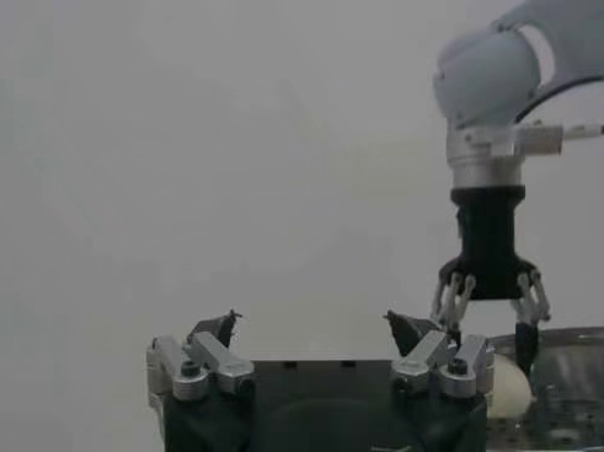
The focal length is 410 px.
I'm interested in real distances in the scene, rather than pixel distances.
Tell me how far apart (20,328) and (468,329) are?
64.6 cm

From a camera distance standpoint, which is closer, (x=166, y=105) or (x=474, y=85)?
(x=474, y=85)

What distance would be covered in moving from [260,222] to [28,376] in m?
0.37

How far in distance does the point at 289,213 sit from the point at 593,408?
1.339 ft

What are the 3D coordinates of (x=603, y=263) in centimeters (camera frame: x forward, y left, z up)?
(68.8, -50.7, -6.3)

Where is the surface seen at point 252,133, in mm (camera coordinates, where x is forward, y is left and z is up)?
(578, 71, 132)

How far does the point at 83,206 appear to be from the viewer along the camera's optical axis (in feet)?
1.76

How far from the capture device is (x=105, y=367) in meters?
0.55

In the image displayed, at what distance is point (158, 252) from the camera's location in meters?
0.55

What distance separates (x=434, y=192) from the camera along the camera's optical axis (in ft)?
2.10

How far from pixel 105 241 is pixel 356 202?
1.183 feet

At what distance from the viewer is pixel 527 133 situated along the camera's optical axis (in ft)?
1.00

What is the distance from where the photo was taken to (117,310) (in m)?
0.55

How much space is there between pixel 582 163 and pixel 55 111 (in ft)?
2.72

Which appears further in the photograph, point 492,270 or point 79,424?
point 79,424

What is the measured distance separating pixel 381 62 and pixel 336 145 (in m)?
0.15

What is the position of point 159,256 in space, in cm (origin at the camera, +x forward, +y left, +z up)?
(54.8, 19.6, -4.1)

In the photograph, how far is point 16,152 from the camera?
0.53 metres

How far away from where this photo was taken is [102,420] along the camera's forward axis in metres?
0.55

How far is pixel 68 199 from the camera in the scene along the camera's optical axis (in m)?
0.54
